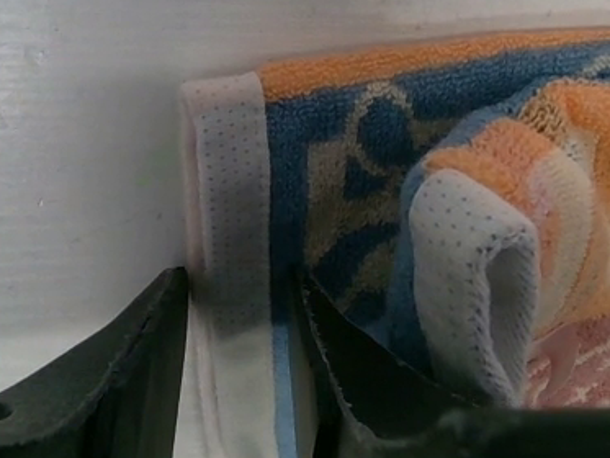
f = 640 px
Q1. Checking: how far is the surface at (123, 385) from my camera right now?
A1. 8.3 cm

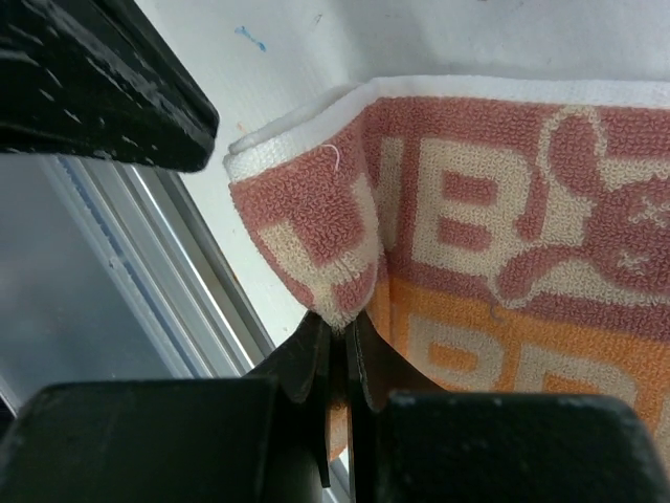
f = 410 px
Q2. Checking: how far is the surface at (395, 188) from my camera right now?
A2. 13.8 cm

